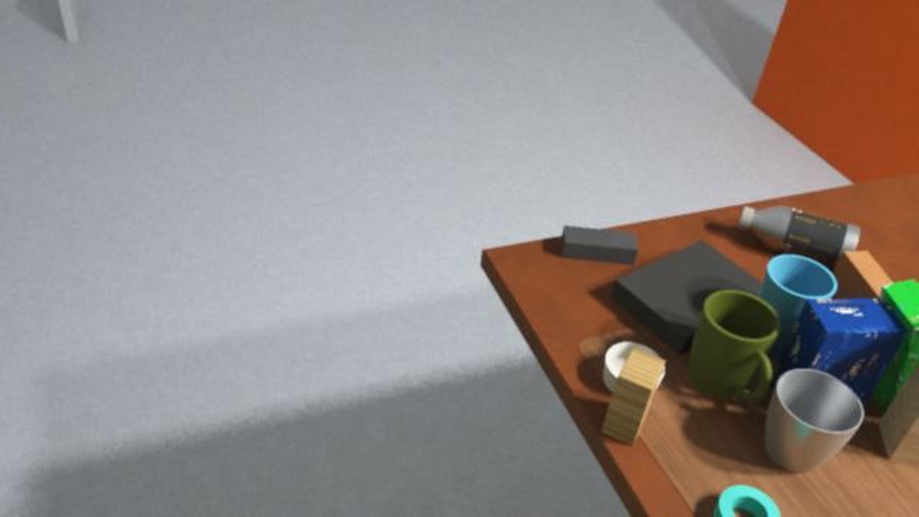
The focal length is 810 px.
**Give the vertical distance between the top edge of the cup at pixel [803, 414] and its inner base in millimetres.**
~69 millimetres

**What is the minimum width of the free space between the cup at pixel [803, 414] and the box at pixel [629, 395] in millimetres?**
~105 millimetres

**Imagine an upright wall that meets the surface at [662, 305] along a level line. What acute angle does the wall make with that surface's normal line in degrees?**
~1 deg

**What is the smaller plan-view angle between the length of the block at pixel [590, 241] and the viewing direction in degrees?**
~90 deg

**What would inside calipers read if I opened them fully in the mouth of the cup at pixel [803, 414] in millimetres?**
~74 millimetres

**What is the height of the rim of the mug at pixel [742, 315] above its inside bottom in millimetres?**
~82 millimetres

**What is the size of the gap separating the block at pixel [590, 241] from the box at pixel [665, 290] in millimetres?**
~30 millimetres

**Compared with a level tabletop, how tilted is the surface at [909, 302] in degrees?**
~13 deg

